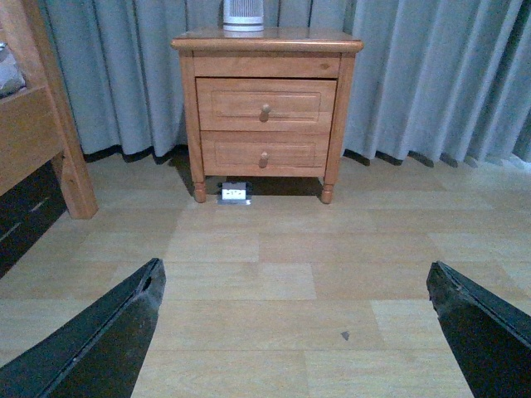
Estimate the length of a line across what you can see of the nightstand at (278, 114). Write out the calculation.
Physical size ≈ 43.9 cm
Edge pixels: (186, 114), (346, 115)
Apparent size = sqrt((346 - 186)^2 + (115 - 114)^2) = 160 px
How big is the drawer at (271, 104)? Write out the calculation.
Physical size ≈ 36.6 cm
Edge pixels: (199, 103), (333, 106)
Apparent size = sqrt((333 - 199)^2 + (106 - 103)^2) = 134 px
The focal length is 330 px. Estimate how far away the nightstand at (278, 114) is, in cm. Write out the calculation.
Depth = focal length * physical size / apparent size = 330 * 43.9 / 160 = 90.5 cm
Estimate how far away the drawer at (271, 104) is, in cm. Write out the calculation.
Depth = focal length * physical size / apparent size = 330 * 36.6 / 134 = 90.1 cm
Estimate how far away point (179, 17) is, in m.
1.033
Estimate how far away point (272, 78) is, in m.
0.915
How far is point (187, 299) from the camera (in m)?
0.758
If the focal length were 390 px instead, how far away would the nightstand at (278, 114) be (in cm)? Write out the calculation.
Depth = focal length * physical size / apparent size = 390 * 43.9 / 160 = 107.0 cm
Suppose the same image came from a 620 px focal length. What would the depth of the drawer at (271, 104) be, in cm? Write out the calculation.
Depth = focal length * physical size / apparent size = 620 * 36.6 / 134 = 169.3 cm
